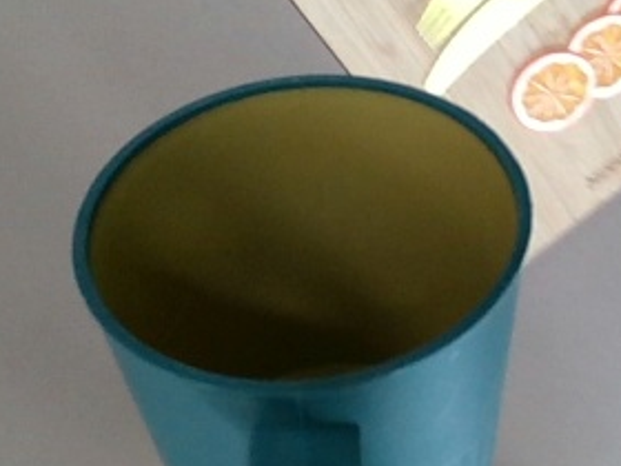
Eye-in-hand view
<question>in the picture how much farther away point (120, 462) is than point (316, 27)
Measure in inches. A rough figure will do.</question>
<answer>6 inches</answer>
<question>depth of point (333, 440)
Measure in inches. A rough figure will do.</question>
<answer>5 inches</answer>
<question>delta depth point (72, 413) vs point (318, 262) (inches)? A rough figure will do.</question>
<answer>16 inches</answer>
<question>Point (506, 89) to point (375, 132), how far (inches)? A rough figure will do.</question>
<answer>16 inches</answer>
<question>How far back from the lens is point (506, 89) (inches)? A rough figure will do.</question>
<answer>22 inches</answer>
